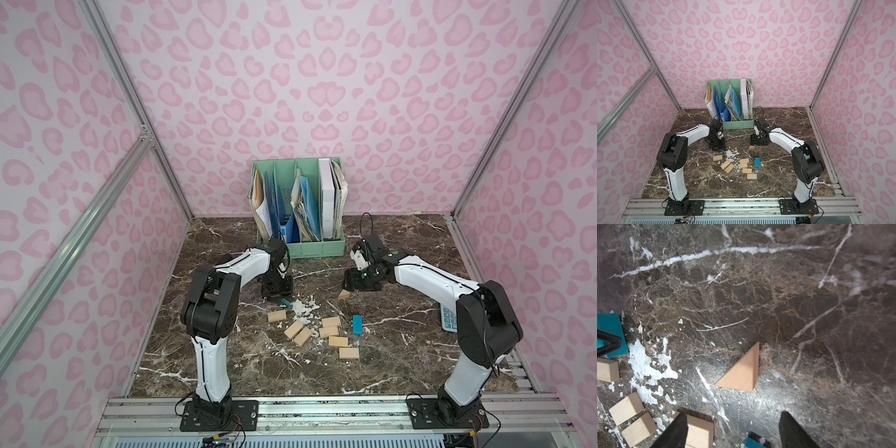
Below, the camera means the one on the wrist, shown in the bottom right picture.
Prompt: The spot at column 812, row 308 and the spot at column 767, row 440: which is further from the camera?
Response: spot at column 767, row 440

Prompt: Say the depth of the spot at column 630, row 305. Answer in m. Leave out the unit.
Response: 0.194

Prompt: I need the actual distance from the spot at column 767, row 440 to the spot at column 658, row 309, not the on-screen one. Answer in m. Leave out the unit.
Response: 0.207

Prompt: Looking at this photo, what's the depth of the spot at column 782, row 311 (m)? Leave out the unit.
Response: 0.148

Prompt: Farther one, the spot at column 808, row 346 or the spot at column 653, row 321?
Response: spot at column 653, row 321

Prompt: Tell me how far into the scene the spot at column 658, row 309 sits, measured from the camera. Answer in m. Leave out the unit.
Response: 0.183

